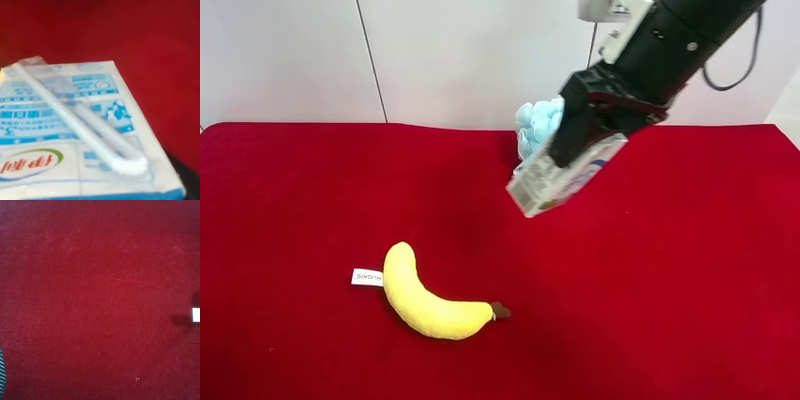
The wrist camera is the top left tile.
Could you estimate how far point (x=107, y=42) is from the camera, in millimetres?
328 mm
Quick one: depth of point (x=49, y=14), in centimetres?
33.5 cm
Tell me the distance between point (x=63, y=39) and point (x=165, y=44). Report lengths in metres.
0.108 m
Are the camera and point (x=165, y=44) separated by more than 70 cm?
No
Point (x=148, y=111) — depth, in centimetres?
32.8 cm
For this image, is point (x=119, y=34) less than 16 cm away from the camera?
No
